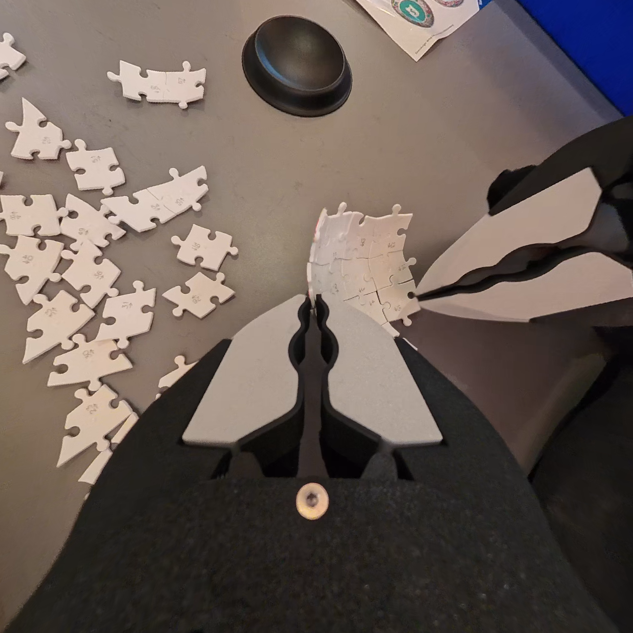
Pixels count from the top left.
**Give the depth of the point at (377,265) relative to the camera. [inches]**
About 7.4 in.

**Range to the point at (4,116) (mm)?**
About 170 mm.

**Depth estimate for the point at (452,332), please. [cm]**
About 20.5 cm.

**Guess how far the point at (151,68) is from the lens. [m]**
About 0.197 m.

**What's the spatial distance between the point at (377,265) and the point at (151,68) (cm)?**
About 22.2 cm.

